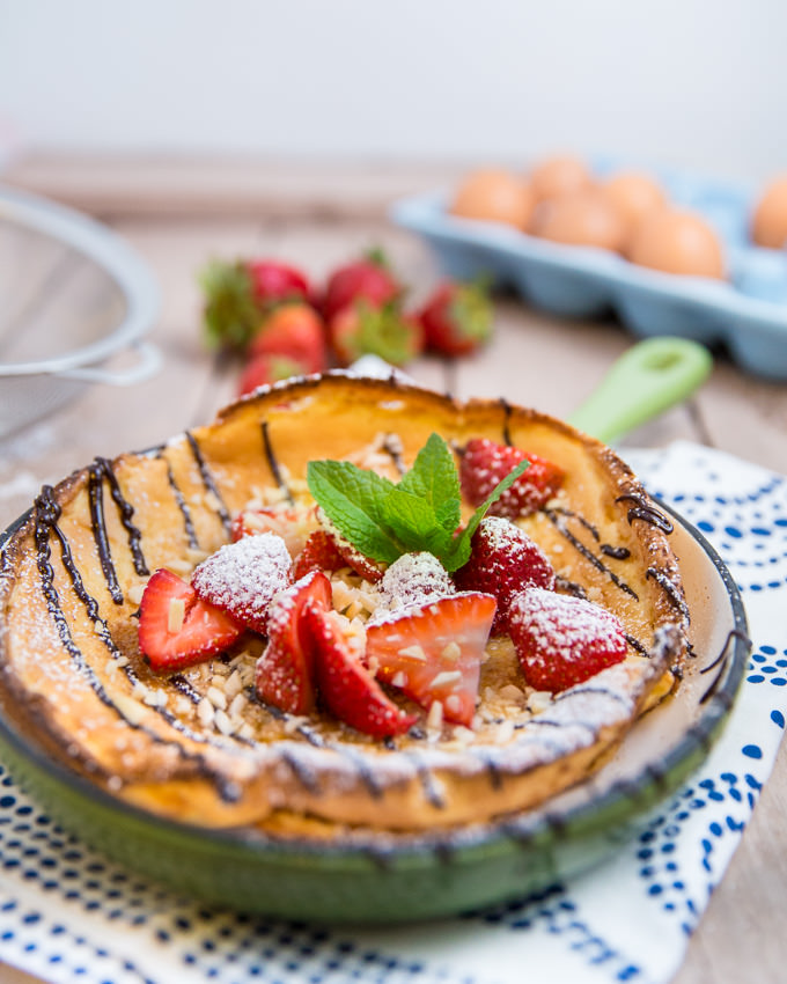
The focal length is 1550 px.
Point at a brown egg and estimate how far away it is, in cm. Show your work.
Pixel: (677, 244)
Edges: (634, 233), (722, 256)
Apparent size = √((722 - 634)² + (256 - 233)²) = 91 px
True size ≈ 4.0 cm
Depth = focal length × true size / apparent size = 1550 × 4.0 / 91 = 68.1 cm
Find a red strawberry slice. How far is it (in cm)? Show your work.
Pixel: (292, 647)
Edges: (279, 709), (307, 574)
Apparent size = √((307 - 279)² + (709 - 574)²) = 138 px
True size ≈ 3.3 cm
Depth = focal length × true size / apparent size = 1550 × 3.3 / 138 = 37.1 cm
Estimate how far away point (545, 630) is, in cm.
38.4
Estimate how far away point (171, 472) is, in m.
0.46
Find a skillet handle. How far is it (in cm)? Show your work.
Pixel: (642, 386)
Edges: (579, 428), (704, 346)
Apparent size = √((704 - 579)² + (428 - 346)²) = 149 px
True size ≈ 5.4 cm
Depth = focal length × true size / apparent size = 1550 × 5.4 / 149 = 56.2 cm
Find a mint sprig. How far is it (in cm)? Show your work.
Pixel: (402, 506)
Edges: (314, 497), (485, 513)
Apparent size = √((485 - 314)² + (513 - 497)²) = 172 px
True size ≈ 4.6 cm
Depth = focal length × true size / apparent size = 1550 × 4.6 / 172 = 41.5 cm
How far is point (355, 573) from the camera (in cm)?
42.5
